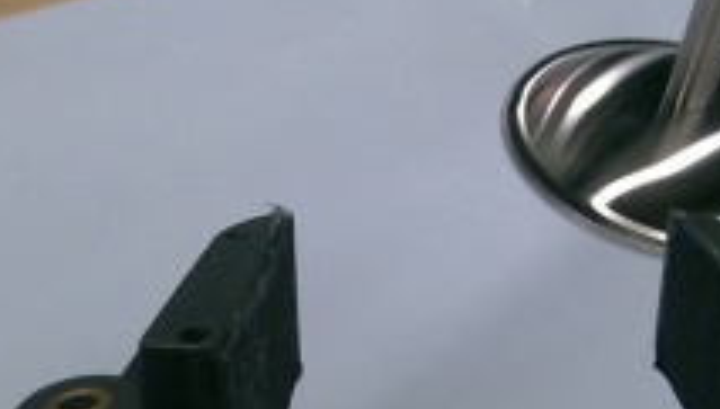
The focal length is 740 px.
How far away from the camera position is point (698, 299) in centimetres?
8.9

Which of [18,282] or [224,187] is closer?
[18,282]

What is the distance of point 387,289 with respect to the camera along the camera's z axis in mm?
253

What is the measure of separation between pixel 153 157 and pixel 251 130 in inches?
1.64

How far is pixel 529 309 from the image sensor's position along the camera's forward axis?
24.5cm

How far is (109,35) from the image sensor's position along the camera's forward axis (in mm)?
373

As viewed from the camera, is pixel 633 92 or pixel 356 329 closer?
pixel 356 329

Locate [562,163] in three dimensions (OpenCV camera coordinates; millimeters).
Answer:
(81, -16, 289)

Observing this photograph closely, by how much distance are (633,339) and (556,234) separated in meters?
0.05

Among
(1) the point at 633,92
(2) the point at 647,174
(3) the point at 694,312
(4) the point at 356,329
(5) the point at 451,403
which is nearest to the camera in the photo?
(3) the point at 694,312

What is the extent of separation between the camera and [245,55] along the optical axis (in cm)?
35.7

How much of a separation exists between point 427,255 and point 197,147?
0.363 feet

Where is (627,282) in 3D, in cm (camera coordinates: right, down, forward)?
(9.4, 2.7, 25.2)

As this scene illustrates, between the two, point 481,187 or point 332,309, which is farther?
point 481,187

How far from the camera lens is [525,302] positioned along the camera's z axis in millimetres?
246

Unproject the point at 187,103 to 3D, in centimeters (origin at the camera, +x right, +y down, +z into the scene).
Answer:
(-7.6, -4.5, 33.2)

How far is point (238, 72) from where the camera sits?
34.8 centimetres

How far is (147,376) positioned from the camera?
71 millimetres

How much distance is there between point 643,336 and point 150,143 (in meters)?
0.21

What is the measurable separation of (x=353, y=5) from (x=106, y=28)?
125mm

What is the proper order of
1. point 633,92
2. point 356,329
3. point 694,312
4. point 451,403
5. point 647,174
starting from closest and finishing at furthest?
1. point 694,312
2. point 451,403
3. point 356,329
4. point 647,174
5. point 633,92

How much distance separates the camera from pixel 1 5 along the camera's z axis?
422 millimetres

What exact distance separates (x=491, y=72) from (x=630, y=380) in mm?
169
